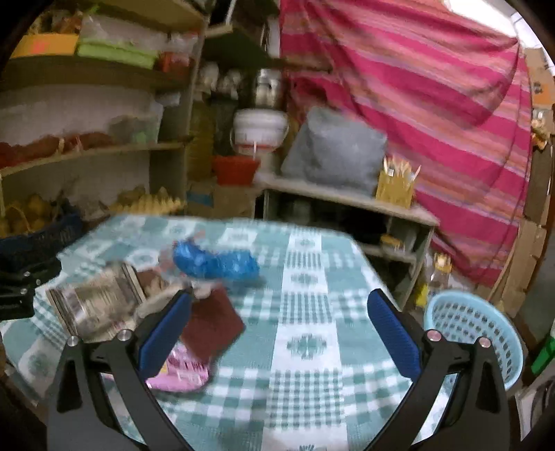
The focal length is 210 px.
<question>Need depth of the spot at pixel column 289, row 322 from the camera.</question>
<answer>Roughly 268 millimeters.</answer>
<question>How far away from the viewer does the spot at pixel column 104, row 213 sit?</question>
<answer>Roughly 542 millimeters.</answer>
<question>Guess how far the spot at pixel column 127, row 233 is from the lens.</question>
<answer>Roughly 446 millimeters.</answer>
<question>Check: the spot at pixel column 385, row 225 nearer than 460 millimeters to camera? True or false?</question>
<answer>False.</answer>
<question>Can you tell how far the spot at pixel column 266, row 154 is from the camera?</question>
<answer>Roughly 1046 millimeters.</answer>
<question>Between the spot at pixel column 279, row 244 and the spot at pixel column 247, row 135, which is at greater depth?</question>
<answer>The spot at pixel column 247, row 135.</answer>
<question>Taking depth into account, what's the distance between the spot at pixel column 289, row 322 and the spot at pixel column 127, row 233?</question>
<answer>Roughly 452 millimeters.</answer>
